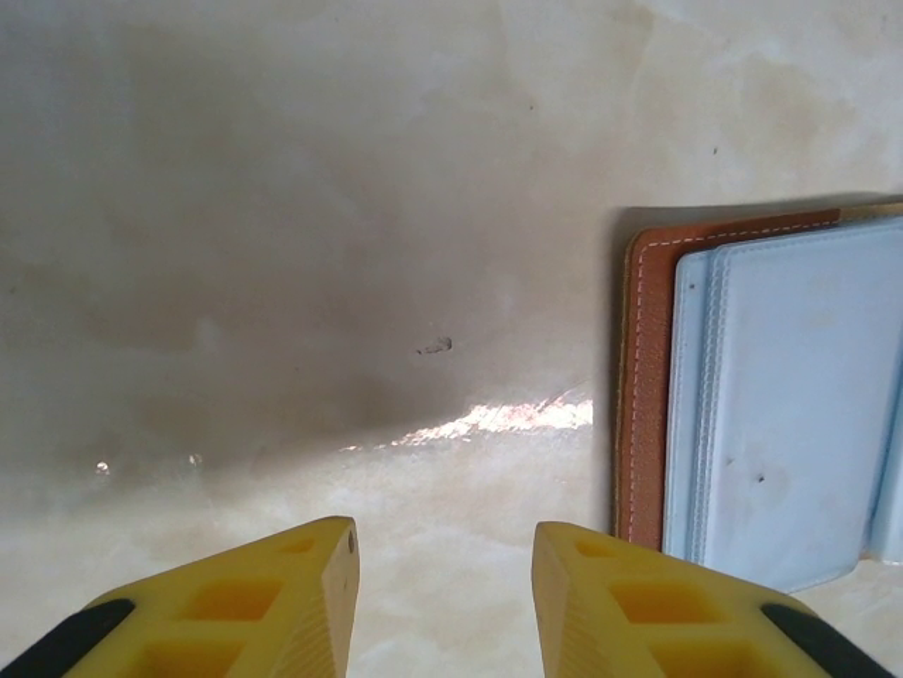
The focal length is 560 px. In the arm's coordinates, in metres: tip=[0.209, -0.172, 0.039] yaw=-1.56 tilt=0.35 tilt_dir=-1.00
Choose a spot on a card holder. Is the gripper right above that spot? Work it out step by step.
Card holder: at (785, 441)
Going straight down, the gripper lands at: (407, 468)
Offset right in the picture ≈ 0.090 m
Offset up in the picture ≈ 0.000 m
Picture right, in the arm's axes = (cos(yaw), sin(yaw)) = (cos(-1.56), sin(-1.56)) = (0.011, -1.000)
Picture up, in the arm's axes = (-sin(yaw), cos(yaw)) = (1.000, 0.011)
Move = offset right * picture right + offset up * picture up = 0.090 * (0.011, -1.000) + 0.000 * (1.000, 0.011) = (0.001, -0.090) m
Target = tip + move = (0.209, -0.172) + (0.001, -0.090) = (0.210, -0.262) m
Length of the move = sqrt(0.001^2 + (-0.090)^2) = 0.090 m
Lined up (within 0.02 m)? 0.090 >= 0.02, so no
